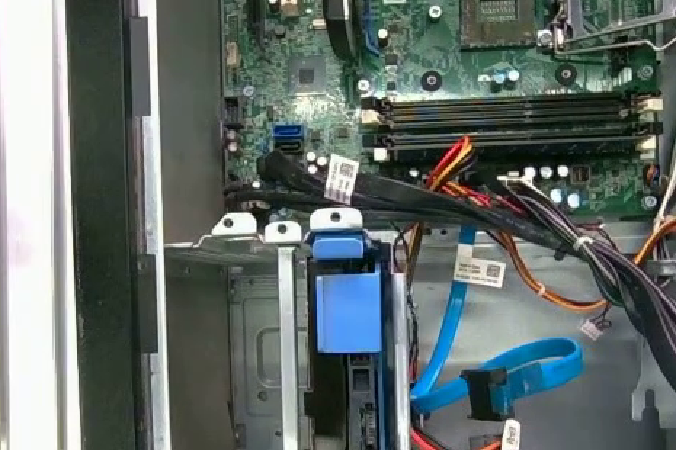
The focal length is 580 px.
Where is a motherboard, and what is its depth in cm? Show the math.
Position in the image: (374, 54)
Endpoints: (224, 79), (657, 79)
Apparent size = 657 − 224 = 433 px
Real size ≈ 24.5 cm
Distance from the camera = focal length × real size / apparent size = 580 × 24.5 / 433 = 32.8 cm
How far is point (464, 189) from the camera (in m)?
0.283
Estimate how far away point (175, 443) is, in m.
0.236
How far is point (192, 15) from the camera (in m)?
0.281
